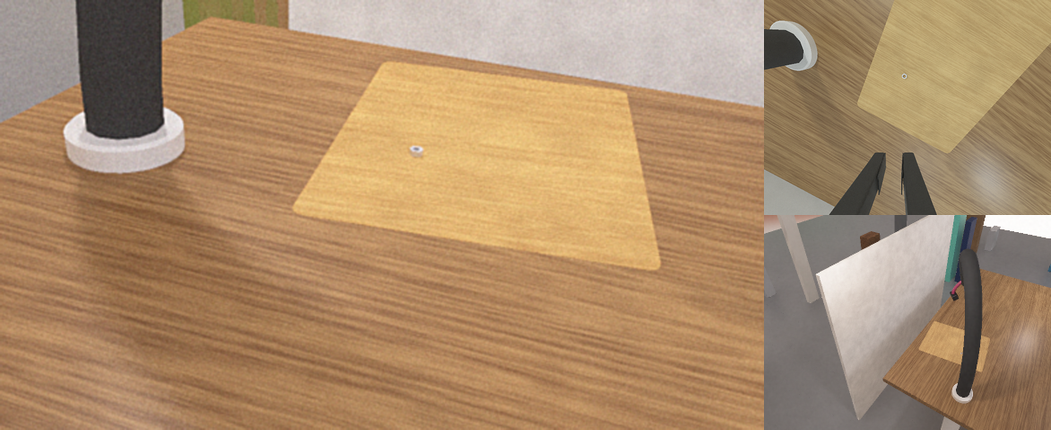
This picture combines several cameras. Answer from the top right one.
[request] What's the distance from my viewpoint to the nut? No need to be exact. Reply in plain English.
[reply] The camera is separated from the nut by 31 cm.
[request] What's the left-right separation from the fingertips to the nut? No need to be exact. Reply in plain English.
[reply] The left/right gap between the gripper fingers and the nut measures 1 cm right.
